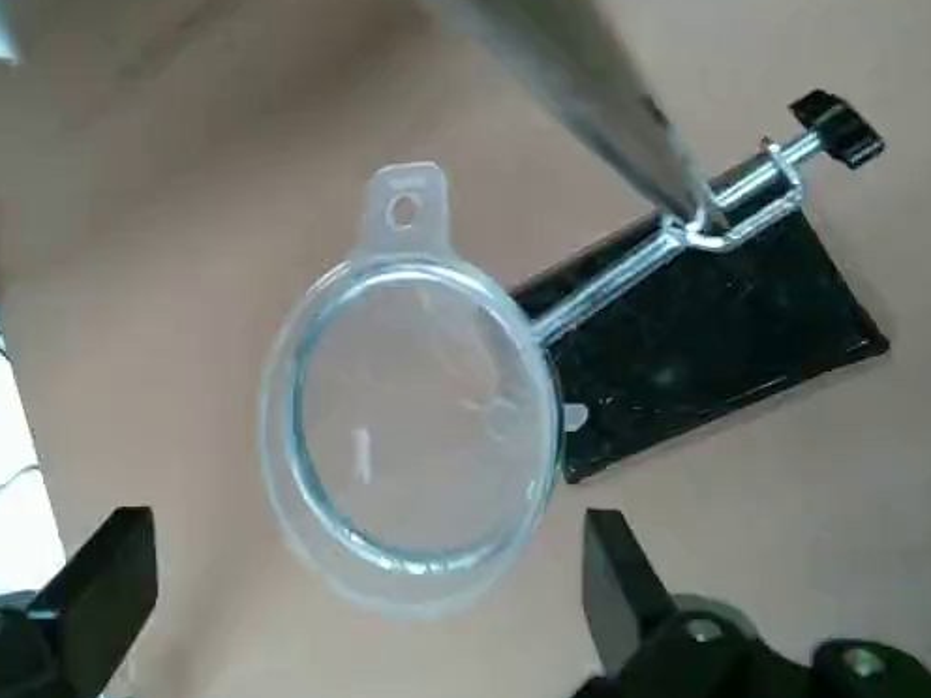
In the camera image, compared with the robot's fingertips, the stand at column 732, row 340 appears higher.
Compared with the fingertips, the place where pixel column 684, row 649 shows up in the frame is lower.
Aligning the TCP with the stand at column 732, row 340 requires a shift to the right.
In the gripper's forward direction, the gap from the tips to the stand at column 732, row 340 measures 0.287 m.
